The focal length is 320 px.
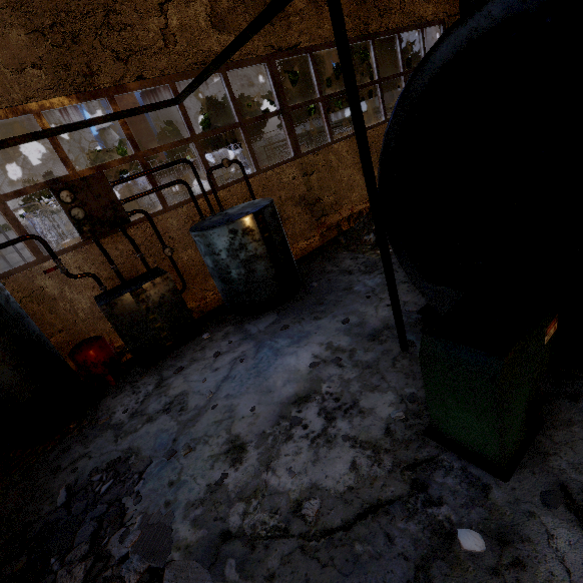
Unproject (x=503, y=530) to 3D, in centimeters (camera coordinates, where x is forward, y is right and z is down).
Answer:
(249, 174, 196)

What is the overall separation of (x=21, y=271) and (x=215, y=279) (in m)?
3.55

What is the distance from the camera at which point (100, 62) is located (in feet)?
21.0

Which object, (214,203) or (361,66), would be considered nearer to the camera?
(214,203)

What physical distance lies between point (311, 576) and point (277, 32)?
10539 millimetres

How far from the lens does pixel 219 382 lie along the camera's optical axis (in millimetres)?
5572

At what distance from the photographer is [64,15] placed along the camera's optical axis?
19.7 feet

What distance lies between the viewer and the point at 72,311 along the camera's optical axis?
22.3ft

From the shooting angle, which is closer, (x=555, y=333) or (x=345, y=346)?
(x=555, y=333)

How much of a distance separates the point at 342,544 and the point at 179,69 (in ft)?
28.8

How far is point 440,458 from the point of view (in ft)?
10.4

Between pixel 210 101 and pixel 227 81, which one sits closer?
pixel 227 81

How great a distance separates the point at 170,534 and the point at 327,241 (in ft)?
27.6

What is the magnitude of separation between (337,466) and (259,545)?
1.06m

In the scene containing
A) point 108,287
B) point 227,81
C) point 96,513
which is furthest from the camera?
point 227,81

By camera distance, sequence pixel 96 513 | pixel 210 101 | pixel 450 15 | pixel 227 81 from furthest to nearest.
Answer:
pixel 210 101 → pixel 450 15 → pixel 227 81 → pixel 96 513

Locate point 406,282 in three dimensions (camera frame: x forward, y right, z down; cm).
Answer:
(646, 235, -16)

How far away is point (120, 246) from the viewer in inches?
279

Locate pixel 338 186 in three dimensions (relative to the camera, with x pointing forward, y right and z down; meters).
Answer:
(10.24, 1.50, -3.29)

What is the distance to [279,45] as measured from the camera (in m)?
8.37

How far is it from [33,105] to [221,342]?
5.43 metres

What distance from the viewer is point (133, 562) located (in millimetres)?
3261

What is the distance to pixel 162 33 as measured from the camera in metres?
6.90
